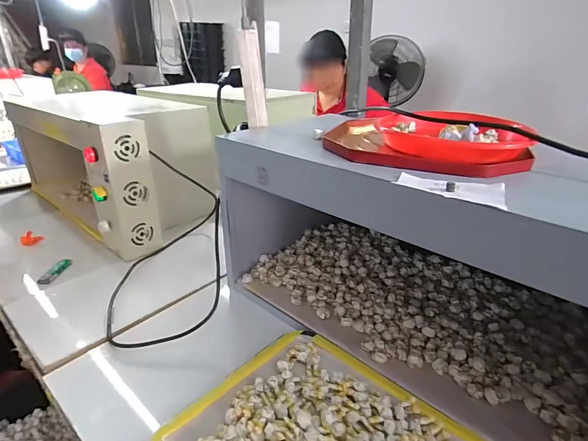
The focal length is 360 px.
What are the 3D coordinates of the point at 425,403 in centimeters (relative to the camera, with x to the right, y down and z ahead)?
(15.8, 21.9, 43.4)

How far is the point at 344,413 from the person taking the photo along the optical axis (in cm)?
41.7

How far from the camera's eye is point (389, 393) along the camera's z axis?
44.6 cm

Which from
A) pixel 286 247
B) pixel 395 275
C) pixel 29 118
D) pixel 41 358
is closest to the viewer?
pixel 41 358

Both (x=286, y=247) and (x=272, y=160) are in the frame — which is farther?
(x=286, y=247)

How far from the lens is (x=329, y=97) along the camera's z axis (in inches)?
56.81

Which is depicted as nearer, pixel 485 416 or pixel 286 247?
pixel 485 416

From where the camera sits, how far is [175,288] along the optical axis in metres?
0.706

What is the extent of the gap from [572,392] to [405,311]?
0.693ft

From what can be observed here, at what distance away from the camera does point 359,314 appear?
55.8 centimetres

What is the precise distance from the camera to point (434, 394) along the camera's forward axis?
0.452 meters

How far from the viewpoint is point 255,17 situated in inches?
31.29

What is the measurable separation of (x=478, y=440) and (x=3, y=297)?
755 mm

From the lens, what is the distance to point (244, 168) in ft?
1.765

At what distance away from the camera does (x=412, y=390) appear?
45.0 centimetres

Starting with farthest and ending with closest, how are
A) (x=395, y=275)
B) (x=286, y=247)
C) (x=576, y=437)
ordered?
(x=286, y=247) > (x=395, y=275) > (x=576, y=437)

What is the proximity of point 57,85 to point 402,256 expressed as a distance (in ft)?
7.970

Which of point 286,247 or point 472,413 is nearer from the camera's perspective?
point 472,413

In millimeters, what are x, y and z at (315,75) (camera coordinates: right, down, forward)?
(86, -566, 1408)

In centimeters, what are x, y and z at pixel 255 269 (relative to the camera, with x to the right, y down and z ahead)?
(-7.0, 8.9, 65.6)

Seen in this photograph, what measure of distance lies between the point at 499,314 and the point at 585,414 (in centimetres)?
16.2

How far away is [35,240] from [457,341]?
34.38 inches

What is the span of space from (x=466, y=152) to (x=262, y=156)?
25.9cm
